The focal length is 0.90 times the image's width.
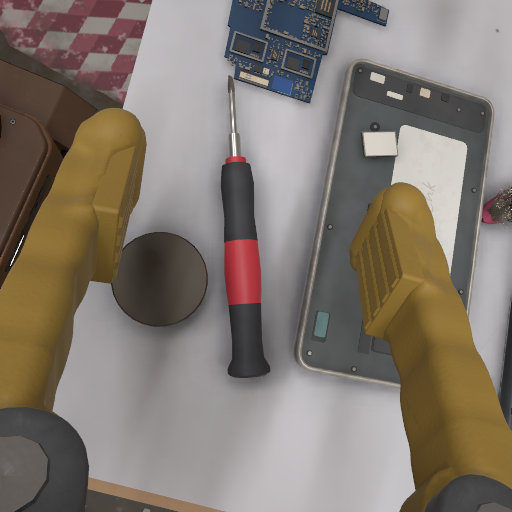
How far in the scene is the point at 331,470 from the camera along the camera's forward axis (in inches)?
7.89

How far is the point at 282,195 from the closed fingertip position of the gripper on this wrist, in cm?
7.8

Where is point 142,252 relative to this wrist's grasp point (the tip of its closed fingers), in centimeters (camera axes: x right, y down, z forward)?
(-4.5, 1.6, 4.8)

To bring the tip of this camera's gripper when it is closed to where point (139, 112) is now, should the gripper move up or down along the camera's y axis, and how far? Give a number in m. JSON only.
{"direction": "up", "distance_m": 0.045}

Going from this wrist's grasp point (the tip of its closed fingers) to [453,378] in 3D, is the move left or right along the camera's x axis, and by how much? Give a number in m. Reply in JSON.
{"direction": "right", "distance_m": 0.037}

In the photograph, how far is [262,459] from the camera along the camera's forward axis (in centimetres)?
19.5

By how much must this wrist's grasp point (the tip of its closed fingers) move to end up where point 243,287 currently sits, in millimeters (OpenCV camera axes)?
(-5, 30, 52)

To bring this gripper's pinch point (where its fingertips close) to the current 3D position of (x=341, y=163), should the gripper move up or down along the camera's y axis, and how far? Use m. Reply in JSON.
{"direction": "up", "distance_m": 0.024}

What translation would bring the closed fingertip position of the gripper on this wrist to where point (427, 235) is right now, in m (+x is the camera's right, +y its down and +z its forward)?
(0.045, 0.012, -0.012)

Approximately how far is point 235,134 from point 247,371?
0.324ft

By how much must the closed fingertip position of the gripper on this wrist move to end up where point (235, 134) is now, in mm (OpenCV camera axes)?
(-9, -34, 64)

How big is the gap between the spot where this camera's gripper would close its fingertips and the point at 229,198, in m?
0.059

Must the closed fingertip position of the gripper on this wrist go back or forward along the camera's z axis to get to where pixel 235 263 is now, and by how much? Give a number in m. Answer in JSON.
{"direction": "forward", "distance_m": 0.053}

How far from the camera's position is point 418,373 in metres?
0.096

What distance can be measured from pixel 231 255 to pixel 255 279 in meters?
0.014

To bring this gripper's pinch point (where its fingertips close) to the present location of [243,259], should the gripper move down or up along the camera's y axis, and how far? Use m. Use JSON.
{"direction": "down", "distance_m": 0.019}

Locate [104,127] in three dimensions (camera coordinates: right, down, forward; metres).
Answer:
(-0.037, -0.031, 0.112)

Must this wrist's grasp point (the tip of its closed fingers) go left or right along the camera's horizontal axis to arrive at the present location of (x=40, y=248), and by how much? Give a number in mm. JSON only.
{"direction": "left", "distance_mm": 39}

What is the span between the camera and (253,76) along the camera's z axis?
0.211m
